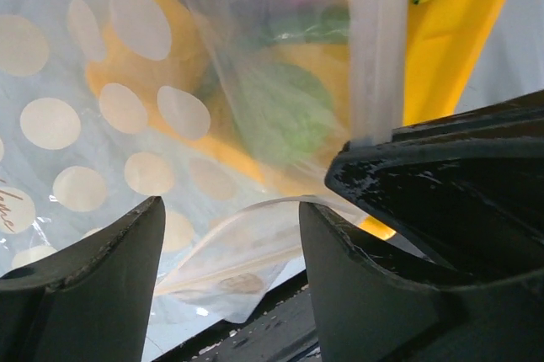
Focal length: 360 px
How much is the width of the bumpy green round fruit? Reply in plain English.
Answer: About 2.7 inches.
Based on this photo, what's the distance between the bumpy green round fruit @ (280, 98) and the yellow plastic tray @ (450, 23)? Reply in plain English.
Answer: It's about 7.1 inches.
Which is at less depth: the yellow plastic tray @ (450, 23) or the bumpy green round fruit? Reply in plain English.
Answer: The bumpy green round fruit, I think.
